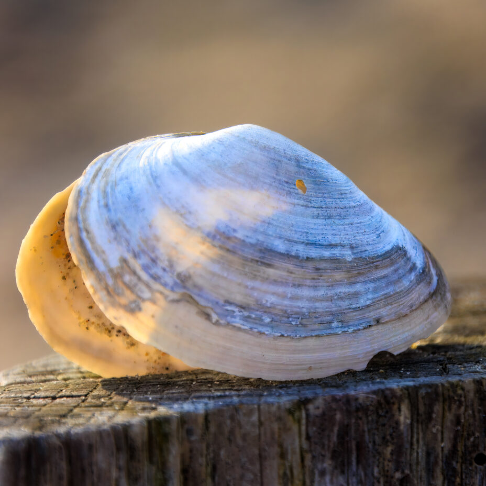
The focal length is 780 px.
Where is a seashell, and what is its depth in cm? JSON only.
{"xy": [225, 263], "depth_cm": 13.4}
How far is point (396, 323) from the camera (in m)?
0.139
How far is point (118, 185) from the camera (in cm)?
14.4
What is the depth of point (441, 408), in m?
0.130
